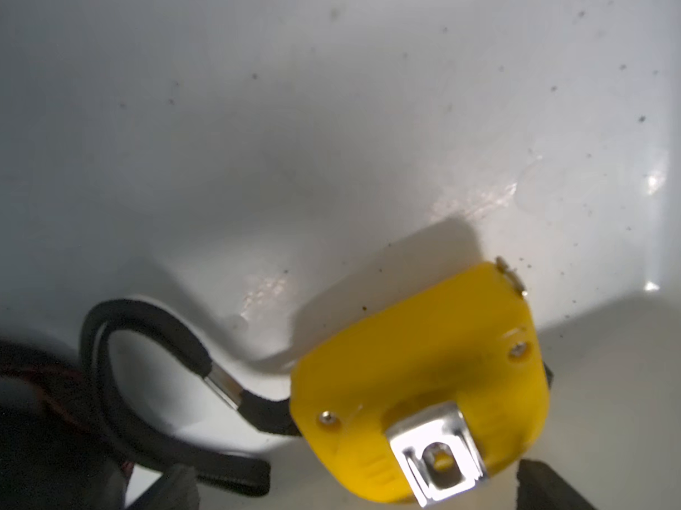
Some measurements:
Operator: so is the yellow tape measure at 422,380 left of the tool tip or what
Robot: no
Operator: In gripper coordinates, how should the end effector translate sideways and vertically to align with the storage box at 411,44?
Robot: It's 10 millimetres to the right and 90 millimetres up in the gripper's frame.
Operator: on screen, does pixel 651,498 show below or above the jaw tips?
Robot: In the 2D image, pixel 651,498 is below the jaw tips.
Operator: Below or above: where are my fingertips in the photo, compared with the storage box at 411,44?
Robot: The fingertips appear below the storage box at 411,44 in the photo.
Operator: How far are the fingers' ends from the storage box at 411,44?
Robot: The gap is 91 millimetres.
